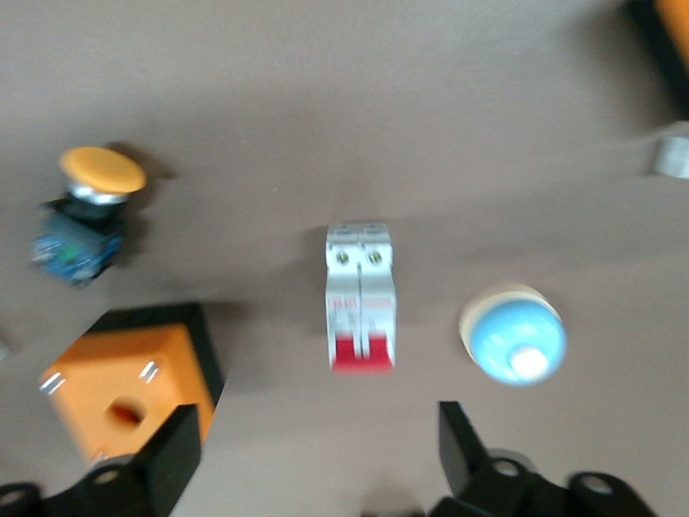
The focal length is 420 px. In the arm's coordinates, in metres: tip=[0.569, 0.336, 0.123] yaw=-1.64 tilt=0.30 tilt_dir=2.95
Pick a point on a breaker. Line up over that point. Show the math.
Breaker: pixel (361, 312)
Spot straight below the gripper: (329, 324)
Offset right in the image ≈ 0.017 m
Offset up in the image ≈ 0.007 m
Image right, in the arm's axes = (cos(yaw), sin(yaw)) = (cos(-1.64), sin(-1.64)) = (-0.069, -0.998)
Image up, in the arm's axes = (-sin(yaw), cos(yaw)) = (0.998, -0.069)
Move = offset right × image right + offset up × image up = 0.017 × (-0.069, -0.998) + 0.007 × (0.998, -0.069) = (0.006, -0.017) m
Goal = tip + move = (0.569, 0.336) + (0.006, -0.017) = (0.575, 0.319) m
Distance to move = √(0.006² + (-0.017)²) = 0.018 m
Lined up before moving (within 0.02 m)? 0.018 < 0.02, so yes
